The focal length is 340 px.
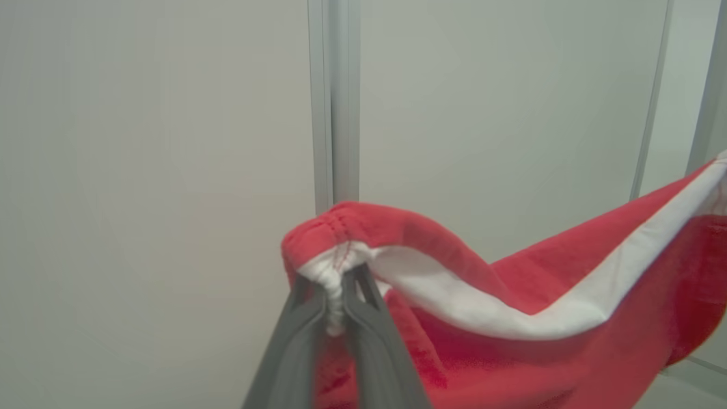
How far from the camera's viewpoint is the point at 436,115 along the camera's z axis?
1.705 feet

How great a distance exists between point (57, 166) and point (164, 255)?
12.3 cm

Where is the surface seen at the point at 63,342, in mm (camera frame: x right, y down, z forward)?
(-287, 132, 293)

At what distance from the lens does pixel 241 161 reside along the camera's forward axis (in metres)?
0.367

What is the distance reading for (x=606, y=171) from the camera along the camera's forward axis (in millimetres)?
926

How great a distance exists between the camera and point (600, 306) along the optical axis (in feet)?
0.576

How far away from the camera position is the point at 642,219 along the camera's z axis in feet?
0.627

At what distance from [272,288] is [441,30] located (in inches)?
16.48

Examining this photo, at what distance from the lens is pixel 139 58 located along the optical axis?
11.37 inches

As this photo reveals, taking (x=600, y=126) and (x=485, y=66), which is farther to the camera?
(x=600, y=126)

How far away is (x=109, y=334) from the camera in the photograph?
317 mm

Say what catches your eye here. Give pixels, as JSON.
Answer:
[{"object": "garment", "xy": [516, 370]}]

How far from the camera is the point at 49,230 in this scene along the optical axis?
273 mm

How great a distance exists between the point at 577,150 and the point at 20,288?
0.976 m

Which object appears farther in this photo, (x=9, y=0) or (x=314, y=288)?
(x=9, y=0)

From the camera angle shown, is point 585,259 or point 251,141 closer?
point 585,259

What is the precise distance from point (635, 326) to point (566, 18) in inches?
25.73

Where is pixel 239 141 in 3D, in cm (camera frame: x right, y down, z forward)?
(-13.4, -6.8, 36.0)
